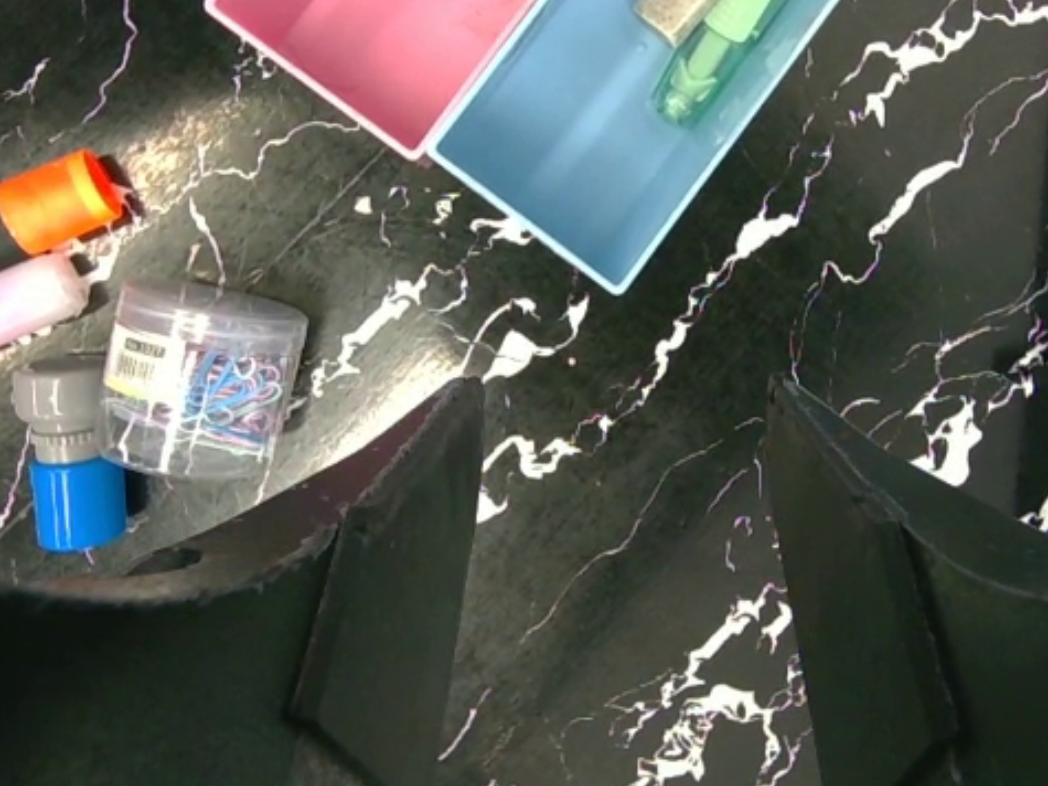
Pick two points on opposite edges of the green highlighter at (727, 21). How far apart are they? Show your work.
Actual span ~ 2.0 cm
Opposite edges: (711, 10), (754, 40)
Span in the image = sqrt((754 - 711)**2 + (40 - 10)**2) = 52 px
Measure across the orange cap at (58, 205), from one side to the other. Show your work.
Actual span ~ 2.6 cm
Opposite edges: (44, 167), (72, 239)
Span in the image = sqrt((72 - 44)**2 + (239 - 167)**2) = 77 px
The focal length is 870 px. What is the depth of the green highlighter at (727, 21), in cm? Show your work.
Distance = focal length * actual span / span in the image = 870 * 2.0 / 52 = 33.5 cm
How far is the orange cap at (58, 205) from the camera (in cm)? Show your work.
Distance = focal length * actual span / span in the image = 870 * 2.6 / 77 = 29.4 cm
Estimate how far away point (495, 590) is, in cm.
34.3
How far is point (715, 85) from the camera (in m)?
0.32
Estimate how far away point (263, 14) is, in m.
0.28
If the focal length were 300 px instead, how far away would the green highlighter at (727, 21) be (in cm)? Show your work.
Distance = focal length * actual span / span in the image = 300 * 2.0 / 52 = 11.5 cm
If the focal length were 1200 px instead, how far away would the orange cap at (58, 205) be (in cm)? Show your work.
Distance = focal length * actual span / span in the image = 1200 * 2.6 / 77 = 40.5 cm
